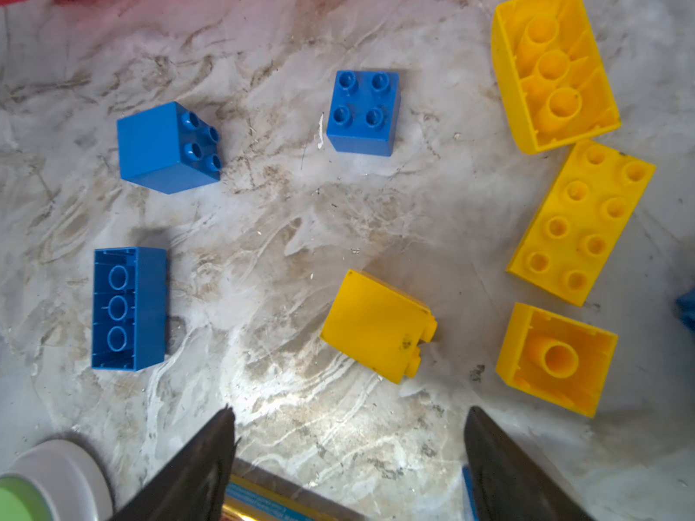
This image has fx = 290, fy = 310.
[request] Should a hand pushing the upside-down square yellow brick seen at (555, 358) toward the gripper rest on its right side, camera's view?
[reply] Yes
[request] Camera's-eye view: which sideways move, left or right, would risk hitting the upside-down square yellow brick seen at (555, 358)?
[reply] Right
